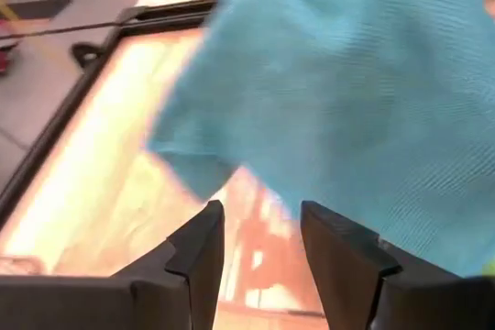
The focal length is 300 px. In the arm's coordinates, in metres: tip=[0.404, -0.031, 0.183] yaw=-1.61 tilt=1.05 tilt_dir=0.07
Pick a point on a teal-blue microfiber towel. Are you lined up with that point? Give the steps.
Teal-blue microfiber towel: at (349, 95)
Going straight down, the gripper lands at: (290, 328)
Gap right in the picture ≈ 0.045 m
Gap up in the picture ≈ 0.059 m
Picture right, in the arm's axes = (cos(yaw), sin(yaw)) = (cos(-1.61), sin(-1.61)) = (-0.039, -0.999)
Picture up, in the arm's axes = (-sin(yaw), cos(yaw)) = (0.999, -0.039)
Move = gap right × picture right + gap up × picture up = 0.045 × (-0.039, -0.999) + 0.059 × (0.999, -0.039) = (0.057, -0.047) m
Target = tip + move = (0.404, -0.031) + (0.057, -0.047) = (0.461, -0.078) m
Distance to move = √(0.057² + (-0.047)²) = 0.074 m
Lined up (within 0.02 m)? 0.074 ≥ 0.02, so no
